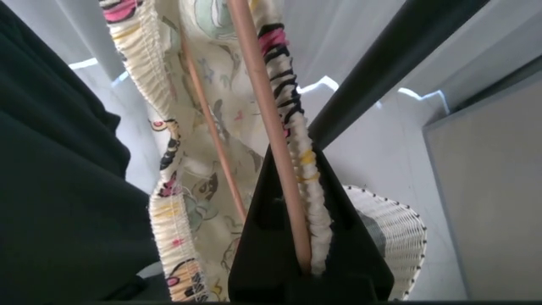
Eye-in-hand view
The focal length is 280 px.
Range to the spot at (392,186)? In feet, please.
Roughly 4.0ft
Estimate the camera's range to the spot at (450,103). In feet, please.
Roughly 4.5ft
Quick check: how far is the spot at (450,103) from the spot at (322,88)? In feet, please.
Roughly 2.2ft
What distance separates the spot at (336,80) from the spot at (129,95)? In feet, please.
Roughly 3.0ft
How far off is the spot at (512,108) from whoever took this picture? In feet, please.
Roughly 3.2ft
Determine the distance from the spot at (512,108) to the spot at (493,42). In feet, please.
Roughly 0.9ft
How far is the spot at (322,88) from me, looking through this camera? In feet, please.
Roughly 4.2ft
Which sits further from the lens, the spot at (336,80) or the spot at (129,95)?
The spot at (336,80)
